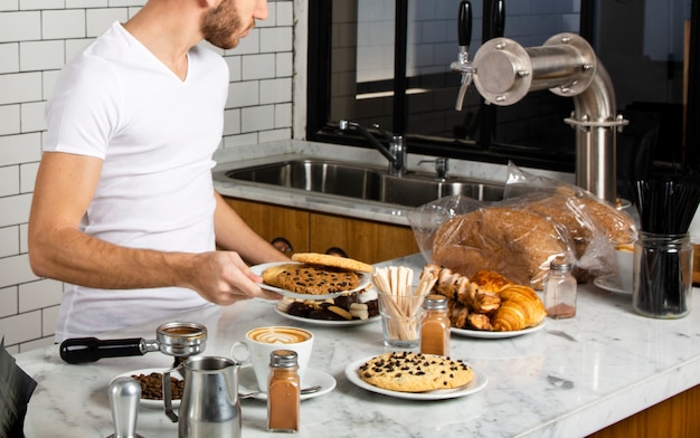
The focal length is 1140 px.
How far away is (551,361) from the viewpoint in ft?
7.23

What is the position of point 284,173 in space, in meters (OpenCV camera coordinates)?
(-0.27, -0.19, 4.77)

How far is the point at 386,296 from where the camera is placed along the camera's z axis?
219 cm

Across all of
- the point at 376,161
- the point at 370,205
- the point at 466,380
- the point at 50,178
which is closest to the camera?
the point at 466,380

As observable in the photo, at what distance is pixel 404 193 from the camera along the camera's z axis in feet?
14.6

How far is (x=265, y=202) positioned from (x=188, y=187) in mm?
1488

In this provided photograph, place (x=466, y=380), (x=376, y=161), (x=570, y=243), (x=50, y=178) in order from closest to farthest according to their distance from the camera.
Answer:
(x=466, y=380)
(x=50, y=178)
(x=570, y=243)
(x=376, y=161)

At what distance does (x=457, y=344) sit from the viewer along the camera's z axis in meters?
2.30

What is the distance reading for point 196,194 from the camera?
268 centimetres

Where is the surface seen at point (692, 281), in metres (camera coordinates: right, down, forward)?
(0.84, 0.15, 2.80)

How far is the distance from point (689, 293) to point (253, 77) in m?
2.63

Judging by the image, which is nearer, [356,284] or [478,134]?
[356,284]

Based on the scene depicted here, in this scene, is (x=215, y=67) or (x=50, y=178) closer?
(x=50, y=178)

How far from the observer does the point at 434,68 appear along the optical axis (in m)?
4.54

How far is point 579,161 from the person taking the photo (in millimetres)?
3295

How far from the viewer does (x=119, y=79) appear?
8.04ft

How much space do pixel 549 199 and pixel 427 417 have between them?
46.7 inches

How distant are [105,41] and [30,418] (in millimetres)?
976

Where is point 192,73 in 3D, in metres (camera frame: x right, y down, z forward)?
(-0.37, -0.35, 2.71)

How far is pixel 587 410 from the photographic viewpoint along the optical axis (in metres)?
1.96

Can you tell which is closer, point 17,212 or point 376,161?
point 17,212

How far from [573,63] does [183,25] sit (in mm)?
1099

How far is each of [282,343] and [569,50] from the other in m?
1.51
